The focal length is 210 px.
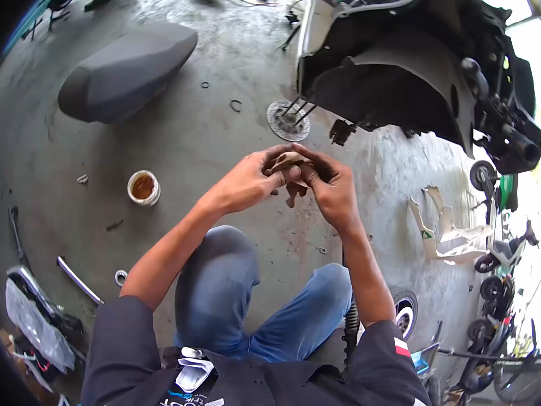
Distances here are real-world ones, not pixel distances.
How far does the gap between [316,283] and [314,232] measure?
1.143ft

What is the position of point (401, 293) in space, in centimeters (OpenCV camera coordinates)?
(74.2, 52.6, 94.4)

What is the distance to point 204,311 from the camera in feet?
1.028

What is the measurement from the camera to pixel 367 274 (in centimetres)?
31.9

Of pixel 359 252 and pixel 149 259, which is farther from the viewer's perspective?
pixel 359 252

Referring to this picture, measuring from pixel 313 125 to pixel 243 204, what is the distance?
2.594 feet

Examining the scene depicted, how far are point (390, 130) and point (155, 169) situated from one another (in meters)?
1.410

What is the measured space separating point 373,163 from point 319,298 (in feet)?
2.924

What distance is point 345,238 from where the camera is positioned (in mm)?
319

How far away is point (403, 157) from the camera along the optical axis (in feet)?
4.038

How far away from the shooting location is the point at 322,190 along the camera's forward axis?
303 millimetres

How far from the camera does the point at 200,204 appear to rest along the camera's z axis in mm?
279

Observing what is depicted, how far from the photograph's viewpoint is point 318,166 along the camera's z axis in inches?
12.41

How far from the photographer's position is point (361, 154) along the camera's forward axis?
105.6cm

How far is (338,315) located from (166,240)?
464 millimetres

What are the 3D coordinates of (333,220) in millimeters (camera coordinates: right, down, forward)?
(95, 27, 308)

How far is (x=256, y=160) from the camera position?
0.949ft

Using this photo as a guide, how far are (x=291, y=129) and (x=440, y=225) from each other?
1.425m

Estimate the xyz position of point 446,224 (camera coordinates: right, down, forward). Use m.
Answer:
(1.391, 0.173, 1.211)
